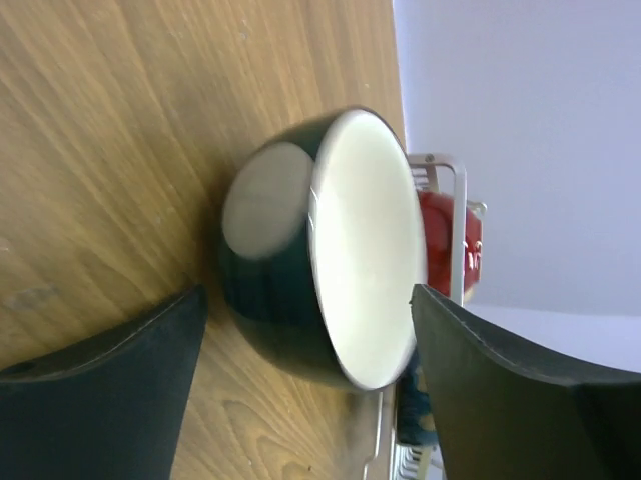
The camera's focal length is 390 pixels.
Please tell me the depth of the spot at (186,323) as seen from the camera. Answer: About 131 millimetres.
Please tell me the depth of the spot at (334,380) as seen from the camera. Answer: About 137 millimetres.
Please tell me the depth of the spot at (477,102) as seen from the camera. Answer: About 593 millimetres.
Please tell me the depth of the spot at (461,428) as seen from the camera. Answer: About 94 millimetres.
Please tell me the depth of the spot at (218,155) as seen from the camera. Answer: About 166 millimetres.
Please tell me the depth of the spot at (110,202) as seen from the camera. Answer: About 116 millimetres.
